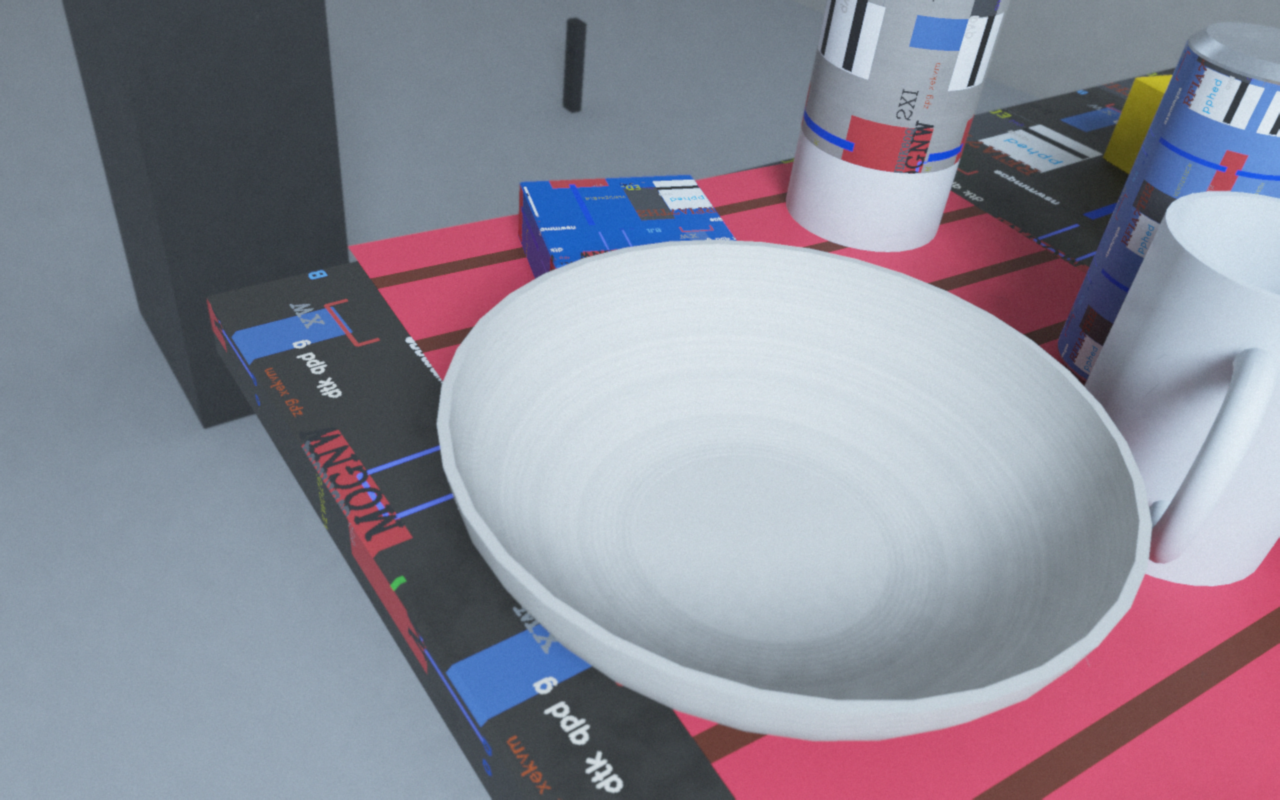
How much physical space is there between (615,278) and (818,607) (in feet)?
0.423

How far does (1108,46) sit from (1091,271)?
3034mm

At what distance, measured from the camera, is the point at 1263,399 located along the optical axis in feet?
0.840

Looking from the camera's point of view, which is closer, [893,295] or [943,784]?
[943,784]

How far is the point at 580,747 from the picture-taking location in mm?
255

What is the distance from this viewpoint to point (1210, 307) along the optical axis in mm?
277

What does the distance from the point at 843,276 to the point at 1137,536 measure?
0.452 feet

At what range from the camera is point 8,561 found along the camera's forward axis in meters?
1.374

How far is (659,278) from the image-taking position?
353 millimetres

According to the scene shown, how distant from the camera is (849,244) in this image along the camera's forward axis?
1.557ft

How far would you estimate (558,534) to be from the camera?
29.7 centimetres

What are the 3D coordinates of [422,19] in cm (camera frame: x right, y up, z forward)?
(-69.2, 121.0, 321.0)

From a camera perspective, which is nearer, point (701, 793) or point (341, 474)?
point (701, 793)

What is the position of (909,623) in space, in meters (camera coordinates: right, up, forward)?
(0.078, -0.064, 0.290)

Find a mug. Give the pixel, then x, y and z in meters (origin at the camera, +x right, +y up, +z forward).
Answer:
[1188, 379], at (0.156, 0.006, 0.288)

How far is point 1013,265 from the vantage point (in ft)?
1.565

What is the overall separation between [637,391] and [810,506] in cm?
7.1

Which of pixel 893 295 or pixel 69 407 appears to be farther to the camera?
pixel 69 407
